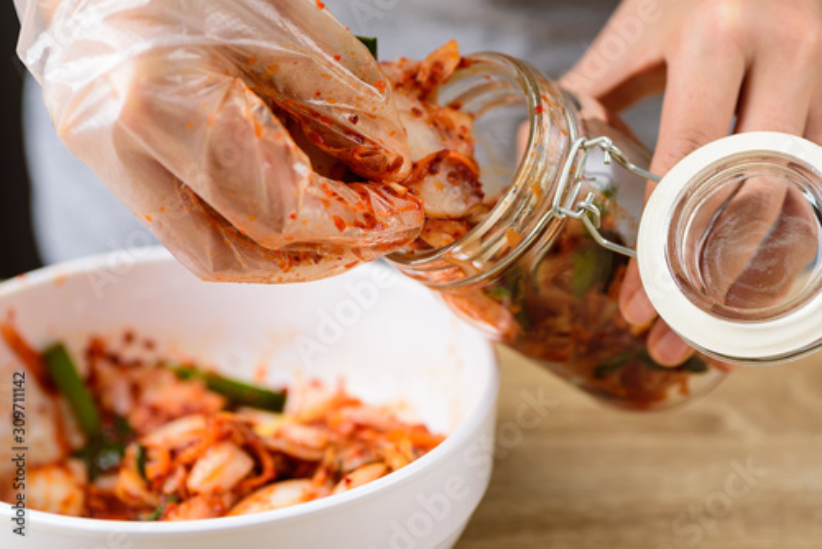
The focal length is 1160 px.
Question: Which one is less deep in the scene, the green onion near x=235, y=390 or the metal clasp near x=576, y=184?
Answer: the metal clasp

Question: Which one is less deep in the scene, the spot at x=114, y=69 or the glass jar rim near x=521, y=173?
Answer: the spot at x=114, y=69

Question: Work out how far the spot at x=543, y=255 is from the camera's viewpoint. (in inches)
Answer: around 16.1 in

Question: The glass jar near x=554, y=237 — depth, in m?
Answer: around 0.407 m

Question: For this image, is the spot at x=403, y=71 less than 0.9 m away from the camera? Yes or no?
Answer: yes

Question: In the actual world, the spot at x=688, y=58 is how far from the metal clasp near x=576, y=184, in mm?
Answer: around 74 mm

